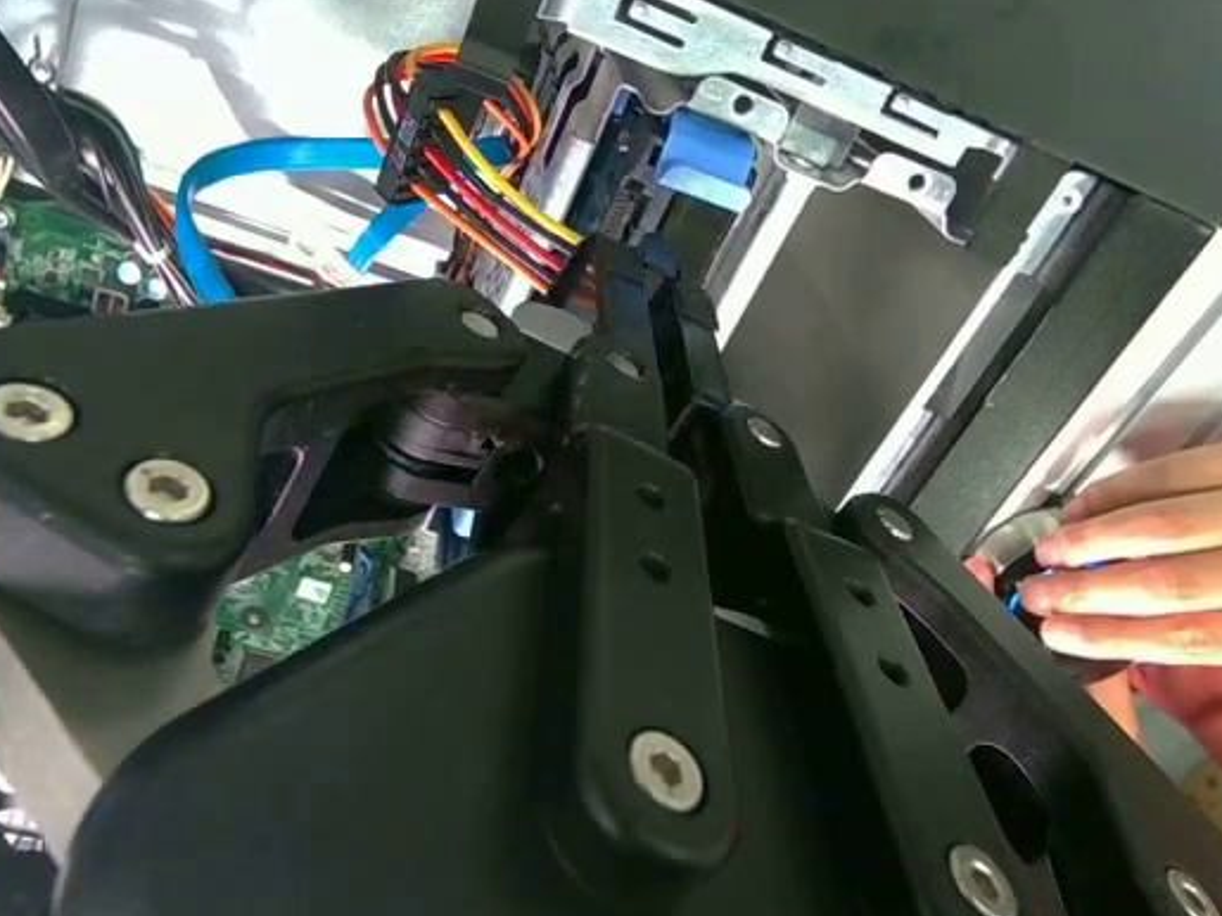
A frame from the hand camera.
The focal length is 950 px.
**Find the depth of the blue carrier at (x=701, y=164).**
about 16.5 centimeters

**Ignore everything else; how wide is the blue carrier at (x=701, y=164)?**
about 1.6 centimeters

